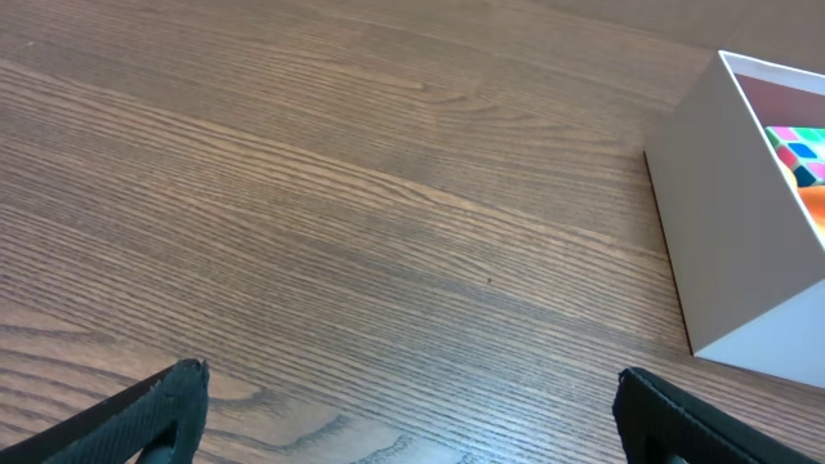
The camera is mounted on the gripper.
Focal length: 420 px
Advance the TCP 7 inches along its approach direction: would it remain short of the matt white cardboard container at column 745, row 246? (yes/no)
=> no
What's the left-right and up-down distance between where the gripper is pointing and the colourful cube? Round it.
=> Roughly 11 inches to the right and 0 inches up.
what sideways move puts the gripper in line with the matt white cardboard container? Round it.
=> 7 inches to the right or so.
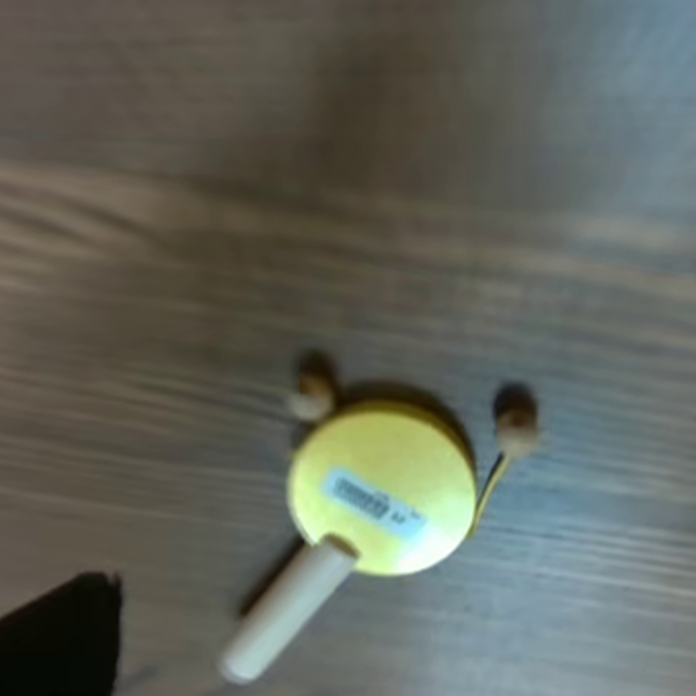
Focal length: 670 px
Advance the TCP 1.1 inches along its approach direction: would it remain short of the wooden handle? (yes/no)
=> yes
